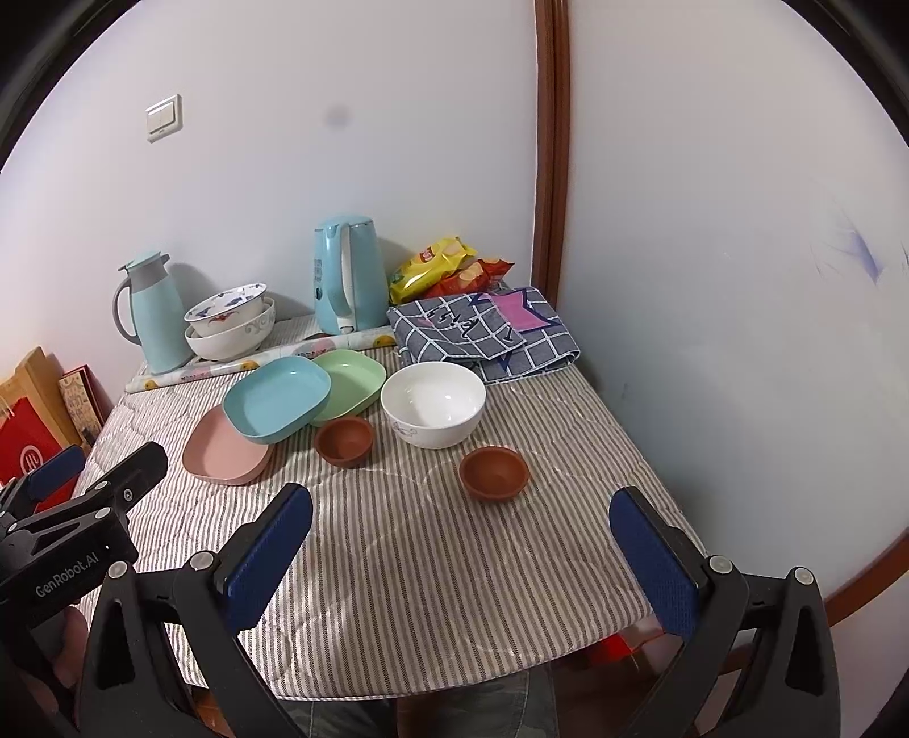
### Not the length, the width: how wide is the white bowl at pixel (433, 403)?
Just about 11.8 centimeters.

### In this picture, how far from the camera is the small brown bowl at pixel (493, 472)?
About 37.4 centimeters.

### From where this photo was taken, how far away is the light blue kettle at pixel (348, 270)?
I'd say 53.5 centimeters.

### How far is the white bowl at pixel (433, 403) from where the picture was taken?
Close to 44.5 centimeters.

